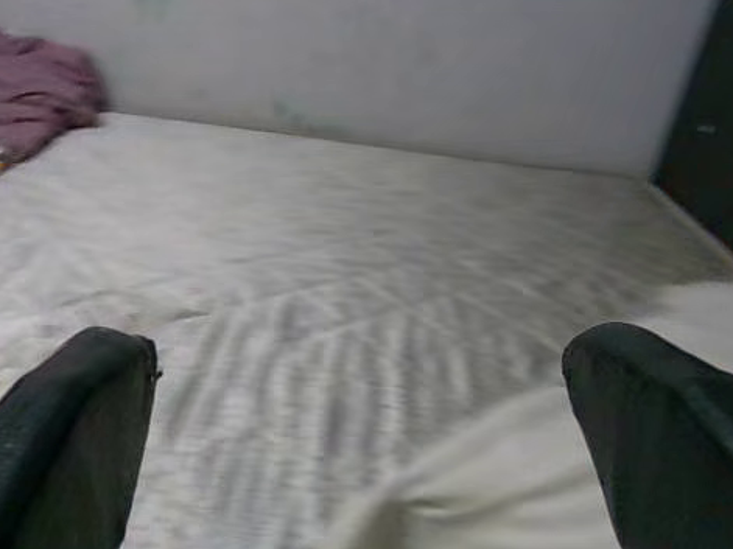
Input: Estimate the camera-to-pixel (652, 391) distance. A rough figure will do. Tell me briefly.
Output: That's 8 cm.
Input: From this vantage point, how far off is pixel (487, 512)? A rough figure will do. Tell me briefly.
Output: Around 35 cm.
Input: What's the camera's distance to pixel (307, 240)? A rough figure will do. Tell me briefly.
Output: The depth is 92 cm.
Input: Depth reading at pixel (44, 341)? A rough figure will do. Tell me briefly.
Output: Maybe 63 cm.
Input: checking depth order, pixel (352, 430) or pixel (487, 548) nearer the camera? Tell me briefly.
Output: The nearer one is pixel (487, 548).
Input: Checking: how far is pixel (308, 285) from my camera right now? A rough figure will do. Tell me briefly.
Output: About 81 cm from the camera.
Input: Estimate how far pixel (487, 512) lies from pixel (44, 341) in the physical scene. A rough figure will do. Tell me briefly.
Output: I get 49 cm.
